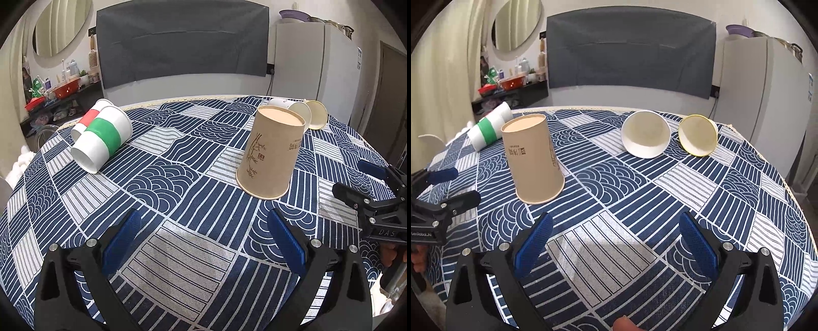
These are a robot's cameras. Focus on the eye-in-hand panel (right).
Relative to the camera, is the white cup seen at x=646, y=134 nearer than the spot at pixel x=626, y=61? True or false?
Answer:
True
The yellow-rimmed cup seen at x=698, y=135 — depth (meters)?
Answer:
~0.250 m
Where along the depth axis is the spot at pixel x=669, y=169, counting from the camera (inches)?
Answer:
~8.8 in
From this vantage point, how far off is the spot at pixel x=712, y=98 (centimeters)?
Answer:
~84.9 cm
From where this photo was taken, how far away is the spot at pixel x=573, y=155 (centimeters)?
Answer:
~24.4 cm
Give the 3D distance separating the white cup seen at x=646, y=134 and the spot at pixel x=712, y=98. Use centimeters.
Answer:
~97.5 cm
